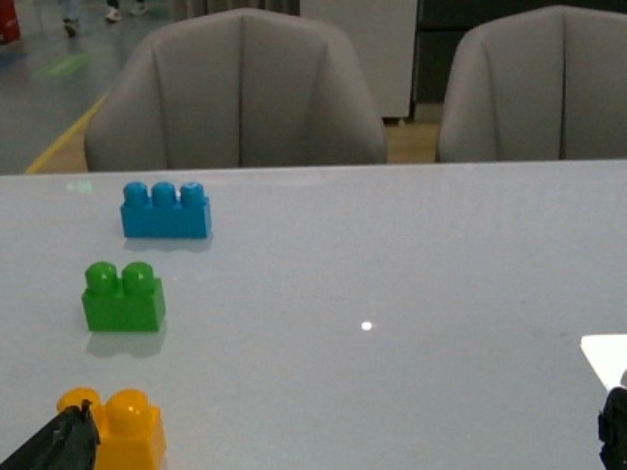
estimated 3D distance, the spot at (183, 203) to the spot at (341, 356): 0.267 meters.
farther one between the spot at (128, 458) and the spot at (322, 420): The spot at (322, 420).
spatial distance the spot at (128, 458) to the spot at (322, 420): 0.140 meters.
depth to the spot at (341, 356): 0.516 meters.
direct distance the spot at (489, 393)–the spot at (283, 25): 0.691 meters.
